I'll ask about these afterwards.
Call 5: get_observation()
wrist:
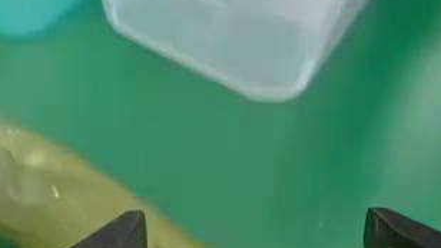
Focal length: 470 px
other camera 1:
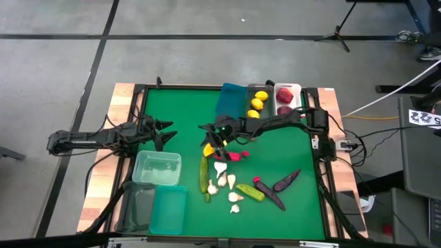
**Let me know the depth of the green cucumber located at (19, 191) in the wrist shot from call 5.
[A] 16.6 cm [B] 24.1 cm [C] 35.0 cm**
A

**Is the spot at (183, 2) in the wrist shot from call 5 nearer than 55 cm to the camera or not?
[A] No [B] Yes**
B

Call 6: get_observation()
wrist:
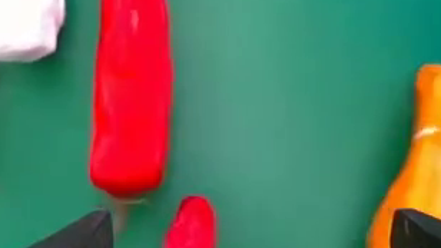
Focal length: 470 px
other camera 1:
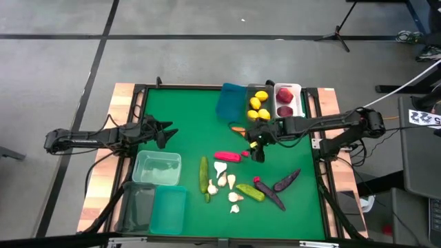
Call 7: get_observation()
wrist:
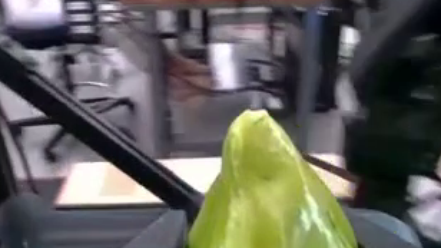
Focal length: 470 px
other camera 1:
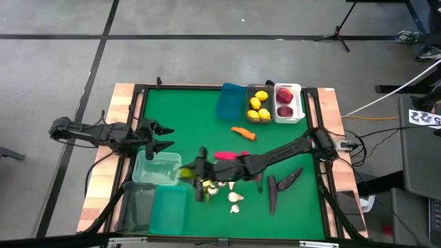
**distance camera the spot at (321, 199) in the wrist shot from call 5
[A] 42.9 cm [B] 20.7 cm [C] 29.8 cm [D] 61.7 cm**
B

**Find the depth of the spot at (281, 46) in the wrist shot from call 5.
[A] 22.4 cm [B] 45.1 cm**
A

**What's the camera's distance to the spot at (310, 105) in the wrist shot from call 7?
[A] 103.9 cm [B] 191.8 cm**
B

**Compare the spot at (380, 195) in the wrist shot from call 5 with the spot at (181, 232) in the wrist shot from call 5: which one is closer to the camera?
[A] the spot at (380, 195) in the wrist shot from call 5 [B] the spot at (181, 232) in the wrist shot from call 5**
B

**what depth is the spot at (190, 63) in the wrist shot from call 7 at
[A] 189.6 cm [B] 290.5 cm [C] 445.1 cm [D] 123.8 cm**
B

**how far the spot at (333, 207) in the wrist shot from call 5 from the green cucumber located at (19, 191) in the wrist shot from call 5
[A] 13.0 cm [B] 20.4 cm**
A

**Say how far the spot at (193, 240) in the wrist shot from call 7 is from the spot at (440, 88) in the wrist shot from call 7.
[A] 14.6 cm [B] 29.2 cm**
A

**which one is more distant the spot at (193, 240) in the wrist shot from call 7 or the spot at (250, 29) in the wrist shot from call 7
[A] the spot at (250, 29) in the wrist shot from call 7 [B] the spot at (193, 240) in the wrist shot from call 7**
A

